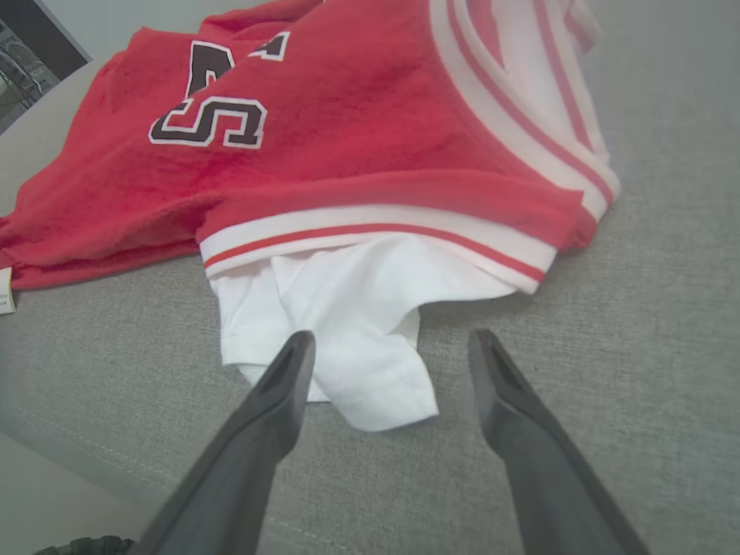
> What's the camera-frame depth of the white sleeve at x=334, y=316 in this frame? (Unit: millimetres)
130
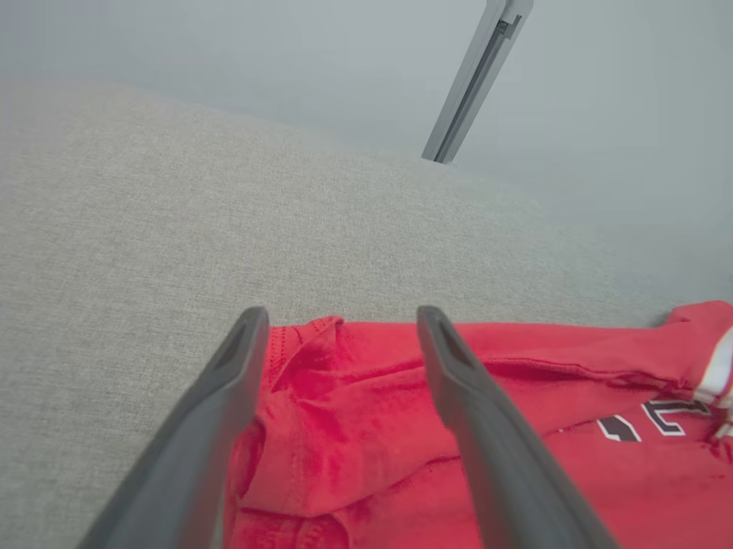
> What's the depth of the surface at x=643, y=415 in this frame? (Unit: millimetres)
220
